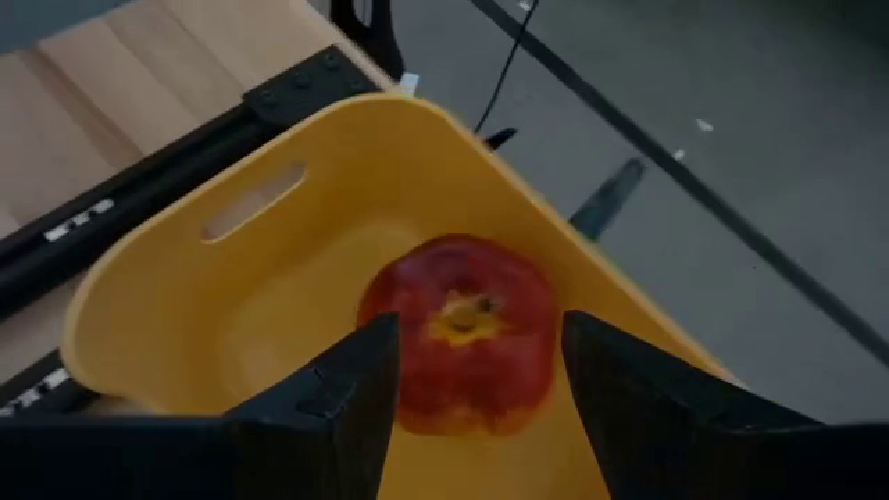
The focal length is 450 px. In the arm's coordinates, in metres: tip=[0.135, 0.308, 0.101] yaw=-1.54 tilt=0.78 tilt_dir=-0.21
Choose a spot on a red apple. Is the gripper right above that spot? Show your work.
Red apple: at (461, 349)
Spot straight below the gripper: (457, 355)
Gap right in the image ≈ 0.001 m
Gap up in the image ≈ 0.003 m
Image right, in the arm's axes = (cos(yaw), sin(yaw)) = (cos(-1.54), sin(-1.54)) = (0.031, -1.000)
Image up, in the arm's axes = (-sin(yaw), cos(yaw)) = (1.000, 0.031)
Move = gap right · image right + gap up · image up = 0.001 · (0.031, -1.000) + 0.003 · (1.000, 0.031) = (0.003, -0.001) m
New position = tip + move = (0.135, 0.308) + (0.003, -0.001) = (0.138, 0.307) m
Distance to move = √(0.003² + (-0.001)²) = 0.003 m
Lined up (within 0.02 m)? 0.003 < 0.02, so yes
